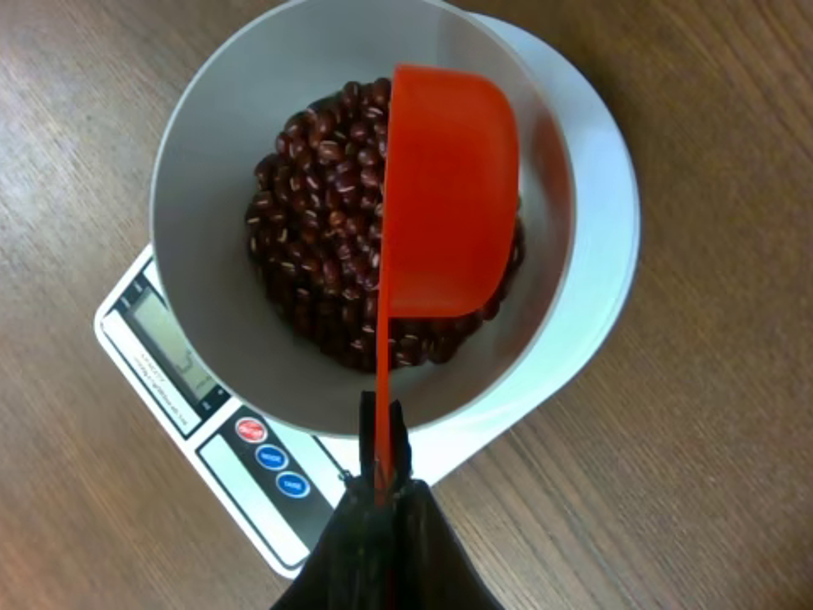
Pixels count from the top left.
Q: How far left/right, up/down and in/out from the fingertips is the bowl at (320, 43)? Round it.
A: Left by 0.02 m, up by 0.07 m, forward by 0.11 m
Q: Estimate the distance from the fingertips to the scale at (271, 466). Round it.
A: 0.15 m
